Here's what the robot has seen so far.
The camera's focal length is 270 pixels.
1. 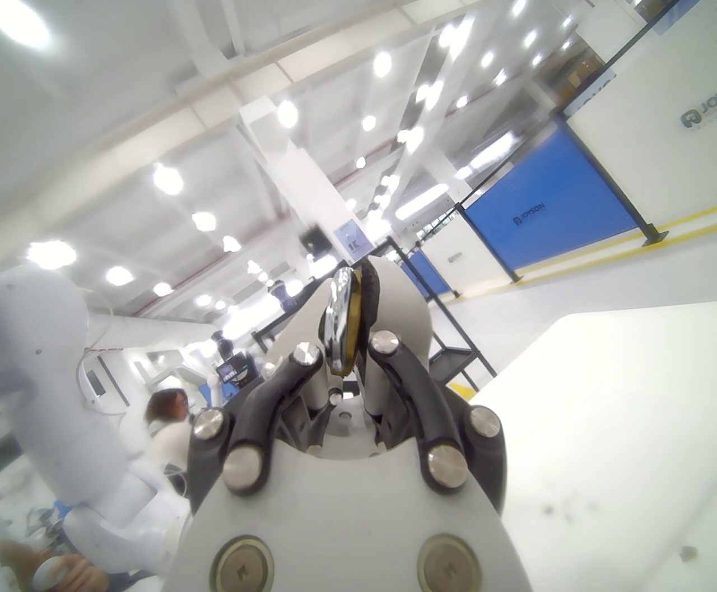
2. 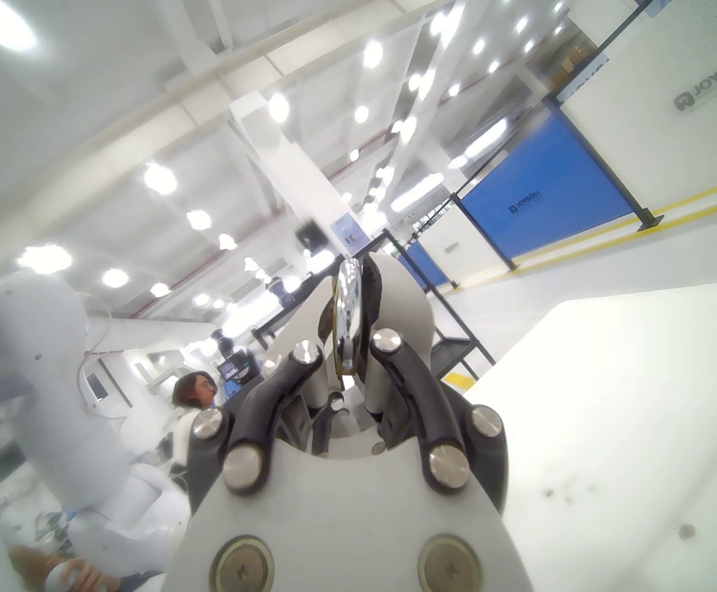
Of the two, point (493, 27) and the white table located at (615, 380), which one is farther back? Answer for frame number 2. Point (493, 27).
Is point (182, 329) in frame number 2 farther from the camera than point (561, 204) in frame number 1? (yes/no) Yes.
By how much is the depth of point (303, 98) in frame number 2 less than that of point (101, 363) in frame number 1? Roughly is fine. 1.6 metres.
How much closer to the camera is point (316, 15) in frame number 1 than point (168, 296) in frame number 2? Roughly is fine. 2.6 metres.
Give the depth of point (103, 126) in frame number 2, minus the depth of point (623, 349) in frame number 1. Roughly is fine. 2.3 metres.
